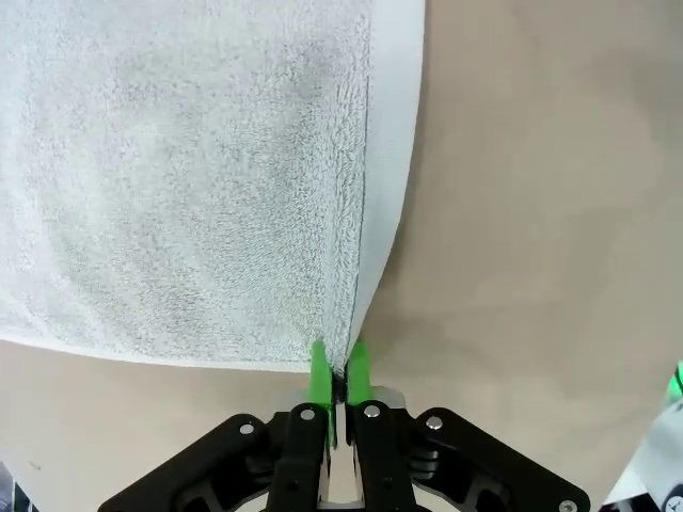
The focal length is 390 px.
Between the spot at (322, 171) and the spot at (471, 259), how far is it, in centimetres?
6.3 cm
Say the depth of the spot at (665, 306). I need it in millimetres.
136 mm
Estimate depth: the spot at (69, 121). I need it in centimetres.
13.3 cm
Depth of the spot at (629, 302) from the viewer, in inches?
5.4 in
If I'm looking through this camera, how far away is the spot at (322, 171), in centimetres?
13.3 cm
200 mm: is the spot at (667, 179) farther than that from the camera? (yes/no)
No
